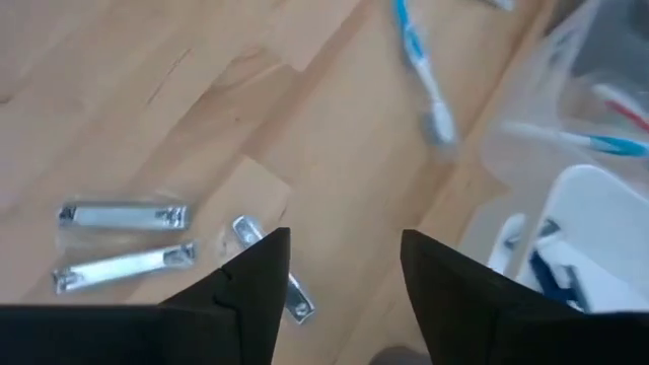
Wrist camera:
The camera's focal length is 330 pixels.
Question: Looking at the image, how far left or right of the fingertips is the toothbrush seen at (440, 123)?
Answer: Right 7.5 centimeters

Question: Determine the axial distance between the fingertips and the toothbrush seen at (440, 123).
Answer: 14.5 centimeters

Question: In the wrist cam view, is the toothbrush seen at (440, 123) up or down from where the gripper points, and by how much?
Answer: Up 1.2 centimeters

